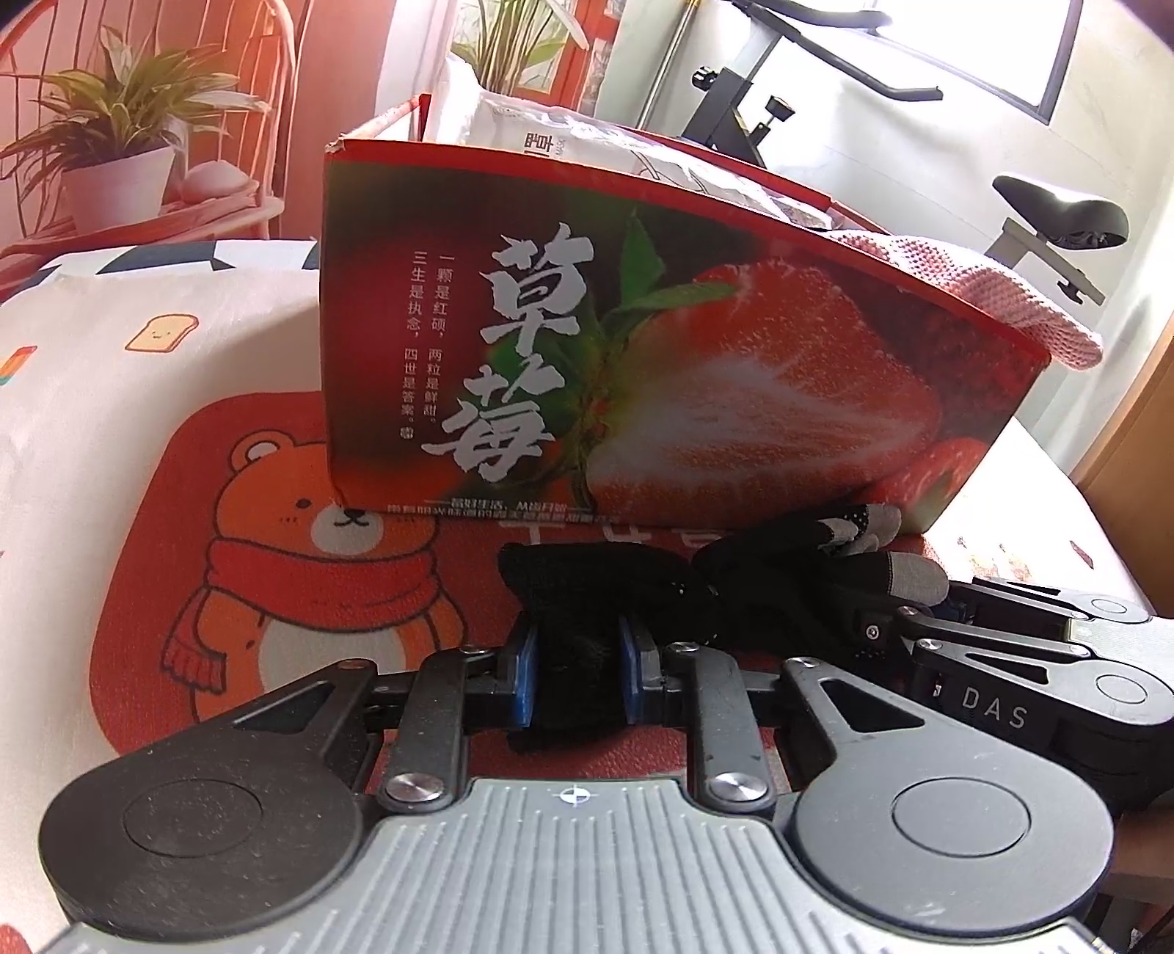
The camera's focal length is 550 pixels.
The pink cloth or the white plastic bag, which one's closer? the pink cloth
